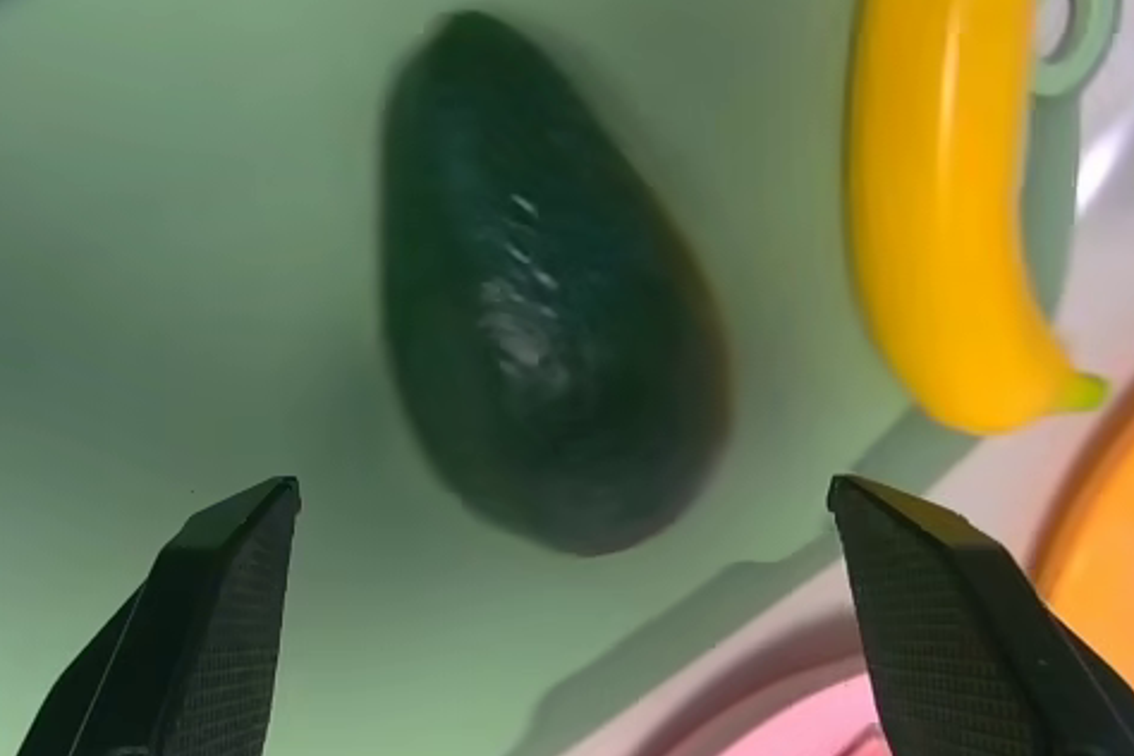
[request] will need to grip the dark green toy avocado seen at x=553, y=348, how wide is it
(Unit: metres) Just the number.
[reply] 0.057
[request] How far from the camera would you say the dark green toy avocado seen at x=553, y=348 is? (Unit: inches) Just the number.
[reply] 6.0
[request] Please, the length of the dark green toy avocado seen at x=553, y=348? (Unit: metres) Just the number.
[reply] 0.095
